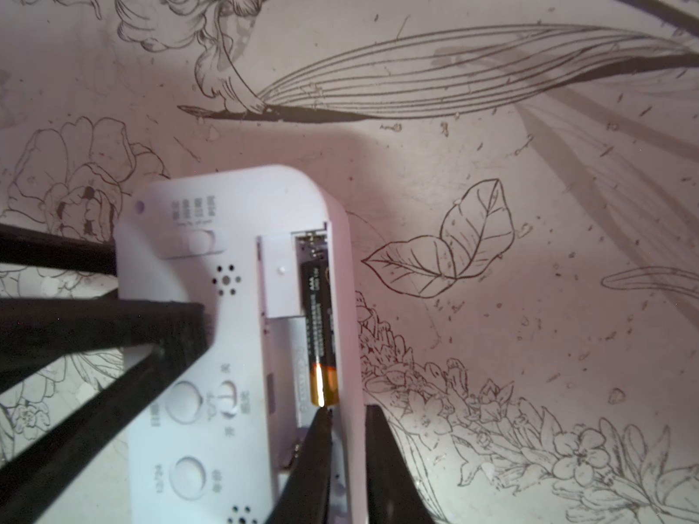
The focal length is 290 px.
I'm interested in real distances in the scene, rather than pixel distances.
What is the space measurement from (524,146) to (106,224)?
205mm

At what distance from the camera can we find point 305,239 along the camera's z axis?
0.306 feet

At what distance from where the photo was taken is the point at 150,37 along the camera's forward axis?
149 mm

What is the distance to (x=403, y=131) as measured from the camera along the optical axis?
131 mm

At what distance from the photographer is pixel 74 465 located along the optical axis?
67mm

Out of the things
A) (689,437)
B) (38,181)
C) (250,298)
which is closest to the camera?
(250,298)

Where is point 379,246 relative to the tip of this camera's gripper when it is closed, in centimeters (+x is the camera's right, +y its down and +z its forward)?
(1.4, -5.6, 3.7)

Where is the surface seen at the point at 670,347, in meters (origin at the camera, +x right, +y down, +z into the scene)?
(0.126, 0.031, 0.117)

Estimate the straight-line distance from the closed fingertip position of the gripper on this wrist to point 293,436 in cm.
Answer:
2.0

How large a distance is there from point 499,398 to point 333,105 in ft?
0.463

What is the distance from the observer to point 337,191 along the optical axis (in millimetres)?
136

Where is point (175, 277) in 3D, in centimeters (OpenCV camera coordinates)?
(-5.6, 0.4, 9.5)

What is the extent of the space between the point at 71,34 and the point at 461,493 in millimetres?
289

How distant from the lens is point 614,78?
0.391ft

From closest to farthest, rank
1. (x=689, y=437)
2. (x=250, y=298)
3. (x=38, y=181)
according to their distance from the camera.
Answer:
1. (x=250, y=298)
2. (x=689, y=437)
3. (x=38, y=181)

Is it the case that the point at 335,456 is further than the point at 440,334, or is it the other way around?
the point at 440,334

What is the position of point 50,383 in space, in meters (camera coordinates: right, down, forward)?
(-0.161, 0.061, 0.158)

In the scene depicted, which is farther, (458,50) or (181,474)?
(458,50)

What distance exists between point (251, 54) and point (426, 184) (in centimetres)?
10.3

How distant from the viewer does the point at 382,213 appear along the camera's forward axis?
0.133m

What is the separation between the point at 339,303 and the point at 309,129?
84 mm

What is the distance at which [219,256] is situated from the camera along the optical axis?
93 millimetres

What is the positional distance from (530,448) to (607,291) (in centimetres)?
6.8

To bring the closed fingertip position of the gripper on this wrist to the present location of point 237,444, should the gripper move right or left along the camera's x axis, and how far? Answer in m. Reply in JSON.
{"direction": "left", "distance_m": 0.035}

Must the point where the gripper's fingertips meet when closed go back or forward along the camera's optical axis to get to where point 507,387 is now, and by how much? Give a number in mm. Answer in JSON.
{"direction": "forward", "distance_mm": 29}

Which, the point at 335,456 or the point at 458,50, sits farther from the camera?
the point at 458,50

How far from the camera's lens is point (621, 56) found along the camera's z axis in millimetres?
119
